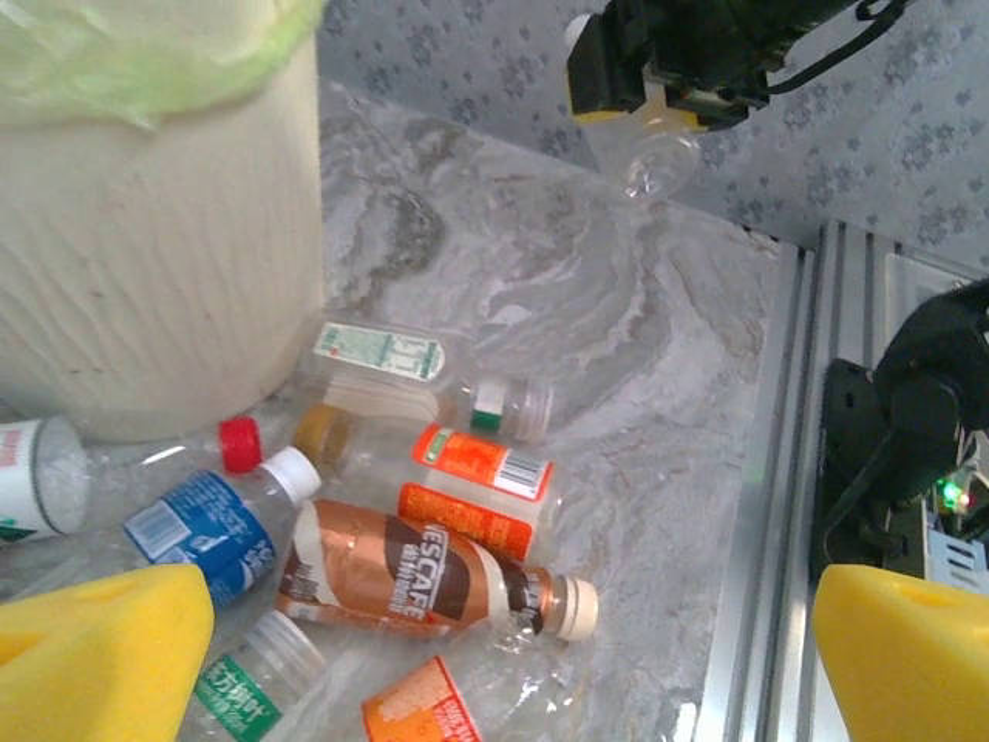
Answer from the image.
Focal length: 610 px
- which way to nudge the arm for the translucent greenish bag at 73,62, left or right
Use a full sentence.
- To reach the translucent greenish bag at 73,62, the hand has to go left.
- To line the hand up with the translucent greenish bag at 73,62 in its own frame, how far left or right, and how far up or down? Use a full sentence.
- The sideways and vertical offset from the gripper's axis to the translucent greenish bag at 73,62 is 5.3 inches to the left and 3.1 inches up.
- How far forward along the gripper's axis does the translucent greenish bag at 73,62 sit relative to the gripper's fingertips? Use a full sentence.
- Along where the gripper points, the separation between its tips and the translucent greenish bag at 73,62 is 5.5 inches.
